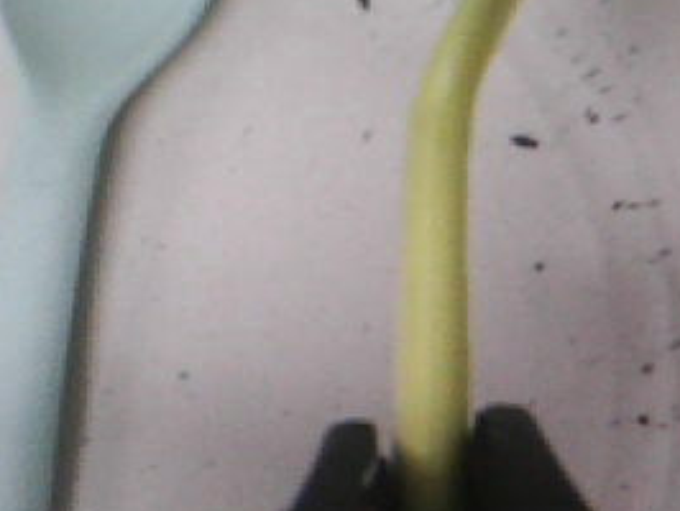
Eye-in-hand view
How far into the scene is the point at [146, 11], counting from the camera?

~18.4 centimeters

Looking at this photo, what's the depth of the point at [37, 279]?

~18.0 centimeters

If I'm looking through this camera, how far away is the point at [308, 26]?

~18.5 centimeters

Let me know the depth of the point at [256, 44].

~18.6 centimeters

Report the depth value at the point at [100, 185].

~18.6 centimeters

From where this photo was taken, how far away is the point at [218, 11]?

~18.6 centimeters

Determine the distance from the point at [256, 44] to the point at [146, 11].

~1.7 centimeters

